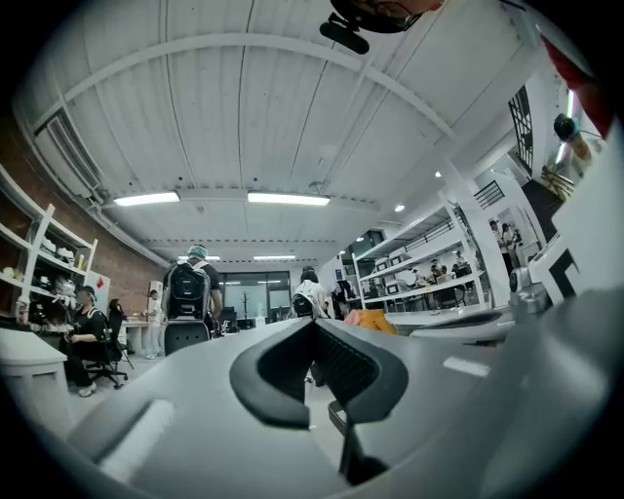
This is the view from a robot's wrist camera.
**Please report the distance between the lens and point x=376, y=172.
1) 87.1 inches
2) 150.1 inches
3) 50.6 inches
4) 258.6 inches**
1)

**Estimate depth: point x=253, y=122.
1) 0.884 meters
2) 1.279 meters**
2)

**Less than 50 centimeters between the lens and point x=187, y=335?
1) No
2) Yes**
1)

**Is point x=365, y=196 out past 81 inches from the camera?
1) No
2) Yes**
2)

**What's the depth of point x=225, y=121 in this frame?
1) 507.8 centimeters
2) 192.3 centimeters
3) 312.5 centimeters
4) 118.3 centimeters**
4)

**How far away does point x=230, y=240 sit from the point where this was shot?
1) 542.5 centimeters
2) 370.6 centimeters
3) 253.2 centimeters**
2)

